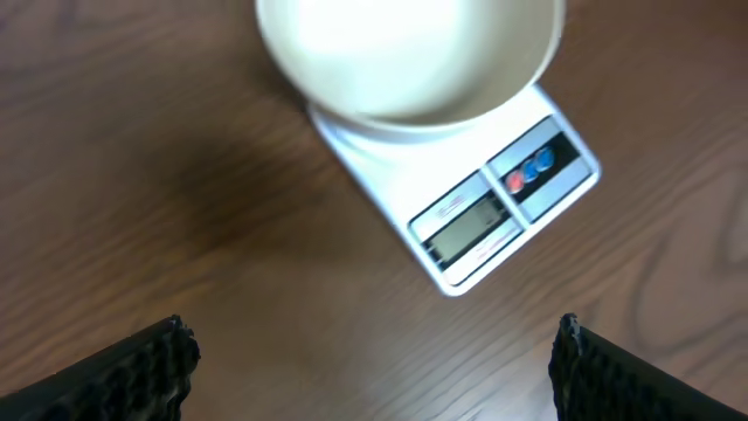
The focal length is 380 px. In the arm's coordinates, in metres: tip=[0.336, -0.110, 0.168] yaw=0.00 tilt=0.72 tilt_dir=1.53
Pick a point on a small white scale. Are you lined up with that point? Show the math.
Small white scale: at (469, 188)
Spot straight below the gripper: (365, 325)
Gap right in the picture ≈ 0.072 m
Gap up in the picture ≈ 0.094 m
Picture right, in the arm's axes = (cos(yaw), sin(yaw)) = (cos(0.00), sin(0.00)) = (1.000, 0.000)
Picture up, in the arm's axes = (-sin(yaw), cos(yaw)) = (0.000, 1.000)
Move = gap right · picture right + gap up · picture up = 0.072 · (1.000, 0.000) + 0.094 · (0.000, 1.000) = (0.072, 0.094) m
Goal = tip + move = (0.336, -0.110) + (0.072, 0.094) = (0.408, -0.016) m
Distance to move = √(0.072² + 0.094²) = 0.118 m
Lined up (within 0.02 m)? 0.118 ≥ 0.02, so no
